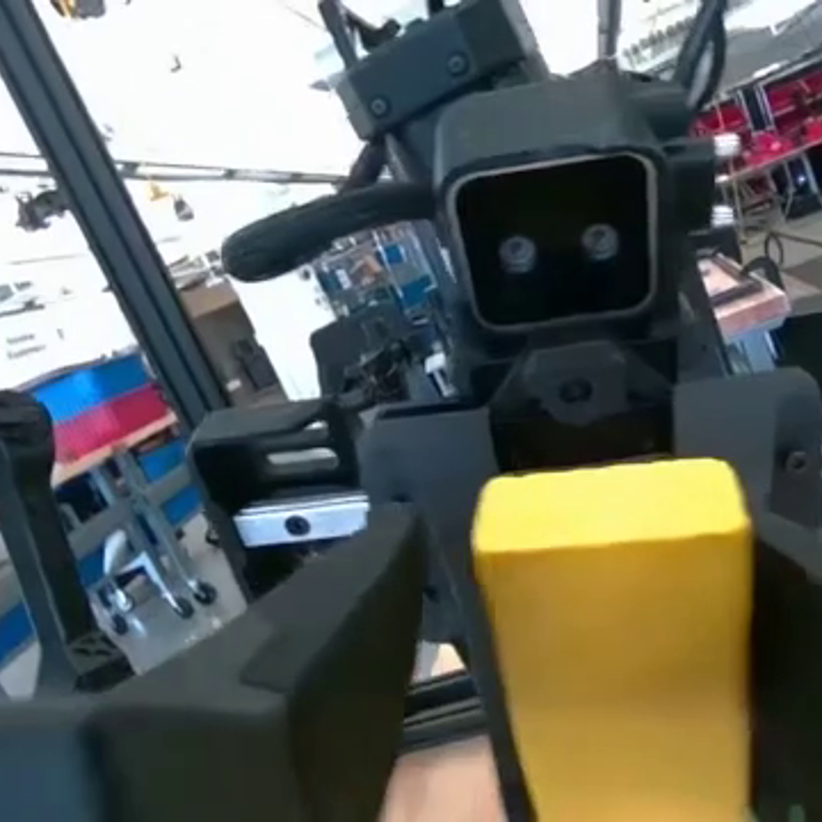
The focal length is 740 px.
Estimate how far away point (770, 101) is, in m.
5.45
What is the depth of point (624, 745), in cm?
9.3
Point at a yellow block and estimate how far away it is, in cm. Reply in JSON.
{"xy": [613, 546], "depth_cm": 8.0}
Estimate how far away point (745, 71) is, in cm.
537.1
